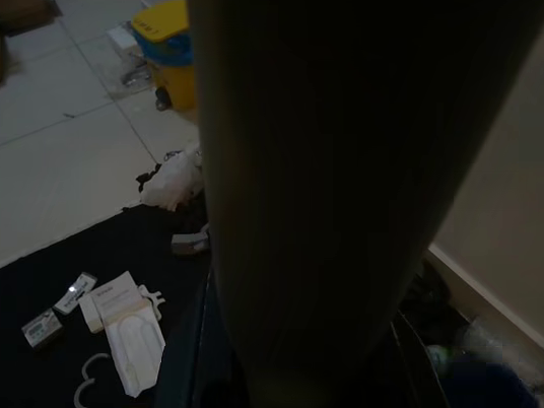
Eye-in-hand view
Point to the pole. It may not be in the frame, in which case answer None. x=330, y=176
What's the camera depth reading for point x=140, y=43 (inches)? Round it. 28 in.
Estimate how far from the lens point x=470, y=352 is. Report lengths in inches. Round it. 17 in.
